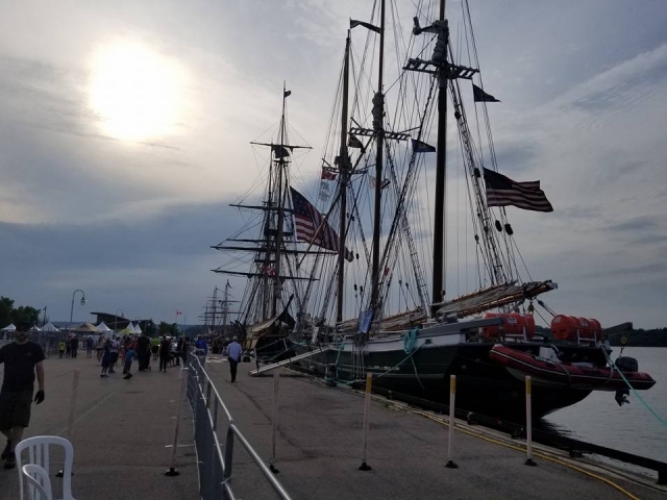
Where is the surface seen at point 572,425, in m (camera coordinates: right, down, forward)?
(9.85, 7.23, 24.62)

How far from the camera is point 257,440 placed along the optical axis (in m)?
10.1

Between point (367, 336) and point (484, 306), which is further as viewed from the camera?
point (367, 336)

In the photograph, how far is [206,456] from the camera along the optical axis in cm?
531

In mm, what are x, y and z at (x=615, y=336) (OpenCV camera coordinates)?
(7686, 2372, 16297)

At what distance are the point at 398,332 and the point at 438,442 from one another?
10378 millimetres

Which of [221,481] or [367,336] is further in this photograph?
[367,336]

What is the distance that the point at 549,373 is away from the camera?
13.9m

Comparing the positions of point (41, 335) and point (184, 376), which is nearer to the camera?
point (184, 376)

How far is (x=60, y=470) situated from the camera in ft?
24.4

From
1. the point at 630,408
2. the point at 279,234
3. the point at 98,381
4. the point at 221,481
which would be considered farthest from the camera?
the point at 279,234

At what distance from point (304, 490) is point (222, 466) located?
3.42m

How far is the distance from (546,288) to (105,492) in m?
12.8

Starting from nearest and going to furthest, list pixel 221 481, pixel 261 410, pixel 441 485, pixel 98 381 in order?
1. pixel 221 481
2. pixel 441 485
3. pixel 261 410
4. pixel 98 381

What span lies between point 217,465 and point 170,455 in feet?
15.6

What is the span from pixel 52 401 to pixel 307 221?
86.0ft

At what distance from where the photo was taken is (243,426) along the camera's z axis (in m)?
11.6

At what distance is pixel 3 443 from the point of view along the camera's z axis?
914cm

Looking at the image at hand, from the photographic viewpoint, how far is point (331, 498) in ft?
22.0

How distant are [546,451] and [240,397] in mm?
9316

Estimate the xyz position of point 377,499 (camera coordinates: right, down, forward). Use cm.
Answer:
(50, 282, 674)

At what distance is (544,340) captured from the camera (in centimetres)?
1712

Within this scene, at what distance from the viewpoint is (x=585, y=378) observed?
47.0 feet
